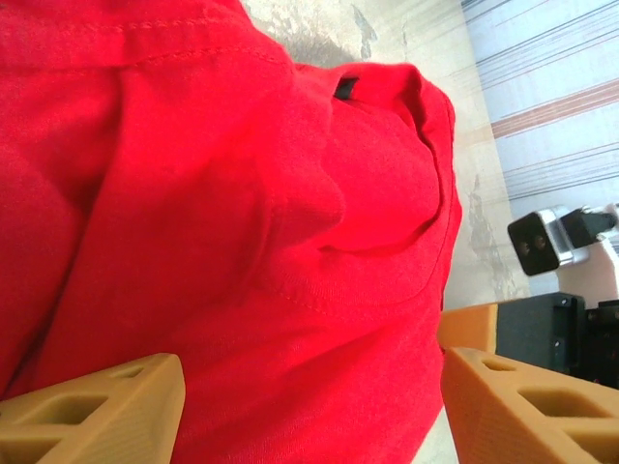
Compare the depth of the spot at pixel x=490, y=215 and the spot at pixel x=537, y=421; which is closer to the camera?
The spot at pixel x=537, y=421
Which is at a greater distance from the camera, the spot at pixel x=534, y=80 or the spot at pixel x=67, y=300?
The spot at pixel x=534, y=80
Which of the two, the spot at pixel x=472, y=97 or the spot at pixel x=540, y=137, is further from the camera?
The spot at pixel x=540, y=137
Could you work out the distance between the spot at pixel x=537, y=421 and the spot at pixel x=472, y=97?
About 53.4 centimetres
